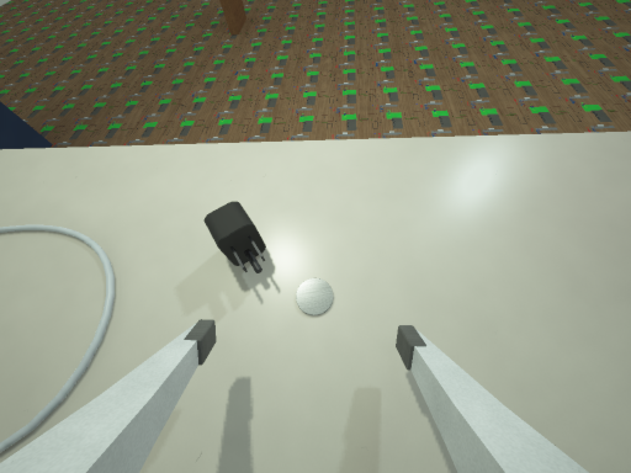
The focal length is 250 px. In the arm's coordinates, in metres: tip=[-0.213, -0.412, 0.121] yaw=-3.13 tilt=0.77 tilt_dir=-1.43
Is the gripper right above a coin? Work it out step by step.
Coin: pixel (314, 296)
Where the gripper would land if lowered straight down: (312, 341)
Error right in the picture ~ 0.001 m
Error up in the picture ~ 0.028 m
Picture right, in the arm's axes = (cos(yaw), sin(yaw)) = (cos(-3.13), sin(-3.13)) = (-1.000, -0.012)
Picture up, in the arm's axes = (-sin(yaw), cos(yaw)) = (0.012, -1.000)
Move = error right * picture right + error up * picture up = 0.001 * (-1.000, -0.012) + 0.028 * (0.012, -1.000) = (-0.001, -0.028) m
New position = tip + move = (-0.213, -0.412) + (-0.001, -0.028) = (-0.214, -0.440) m
Distance to move = sqrt((-0.001)**2 + (-0.028)**2) = 0.028 m
Lined up (within 0.02 m)? 0.028 >= 0.02, so no
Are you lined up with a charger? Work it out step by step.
Charger: pixel (236, 235)
Where the gripper would land if lowered straight down: (312, 341)
Error right in the picture ~ -0.045 m
Error up in the picture ~ 0.057 m
Picture right, in the arm's axes = (cos(yaw), sin(yaw)) = (cos(-3.13), sin(-3.13)) = (-1.000, -0.012)
Picture up, in the arm's axes = (-sin(yaw), cos(yaw)) = (0.012, -1.000)
Move = error right * picture right + error up * picture up = -0.045 * (-1.000, -0.012) + 0.057 * (0.012, -1.000) = (0.046, -0.056) m
New position = tip + move = (-0.213, -0.412) + (0.046, -0.056) = (-0.167, -0.468) m
Distance to move = sqrt(0.046**2 + (-0.056)**2) = 0.072 m
Lined up (within 0.02 m)? 0.072 >= 0.02, so no
